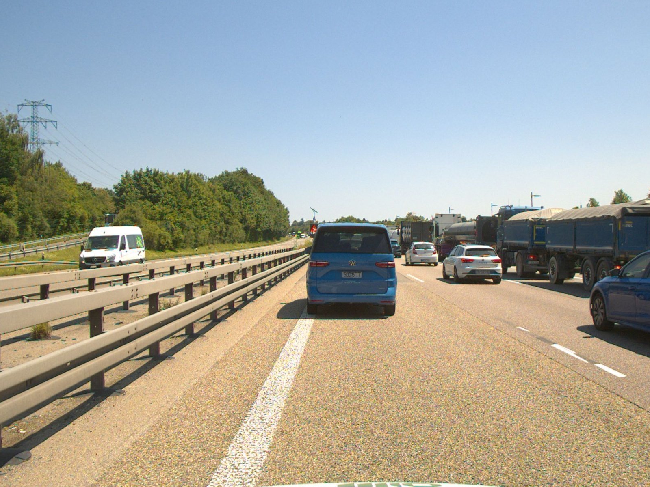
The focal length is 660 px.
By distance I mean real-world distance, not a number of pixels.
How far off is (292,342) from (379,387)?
3.15 meters

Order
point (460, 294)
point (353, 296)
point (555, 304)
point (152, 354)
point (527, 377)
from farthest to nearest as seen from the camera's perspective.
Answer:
point (460, 294) → point (555, 304) → point (353, 296) → point (152, 354) → point (527, 377)

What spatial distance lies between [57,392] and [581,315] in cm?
1149

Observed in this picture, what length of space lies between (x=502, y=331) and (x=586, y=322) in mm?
2323

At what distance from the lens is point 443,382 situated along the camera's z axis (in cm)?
717

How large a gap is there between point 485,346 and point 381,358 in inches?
76.7

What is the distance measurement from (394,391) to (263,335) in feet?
14.1

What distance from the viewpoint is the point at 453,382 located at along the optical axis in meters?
7.14

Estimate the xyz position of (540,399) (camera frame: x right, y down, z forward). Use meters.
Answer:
(2.12, 1.47, 6.39)

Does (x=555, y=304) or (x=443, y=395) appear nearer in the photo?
(x=443, y=395)

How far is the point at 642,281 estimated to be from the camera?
10.1 m

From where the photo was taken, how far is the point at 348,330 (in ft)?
37.4

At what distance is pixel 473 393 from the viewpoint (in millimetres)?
6598

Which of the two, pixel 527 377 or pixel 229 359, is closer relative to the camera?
pixel 527 377

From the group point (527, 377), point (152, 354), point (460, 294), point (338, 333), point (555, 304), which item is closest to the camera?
point (527, 377)

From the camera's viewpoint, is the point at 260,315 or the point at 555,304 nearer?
the point at 260,315

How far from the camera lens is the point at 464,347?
31.4 ft

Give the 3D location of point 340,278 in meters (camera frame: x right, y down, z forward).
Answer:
(0.30, 0.66, 12.94)

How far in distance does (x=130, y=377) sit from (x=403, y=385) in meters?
3.08

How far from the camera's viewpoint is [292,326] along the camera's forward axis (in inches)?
466

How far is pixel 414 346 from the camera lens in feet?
31.4

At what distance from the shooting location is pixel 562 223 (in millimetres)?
23749

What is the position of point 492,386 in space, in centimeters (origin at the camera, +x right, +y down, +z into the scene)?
(182, 148, 703)
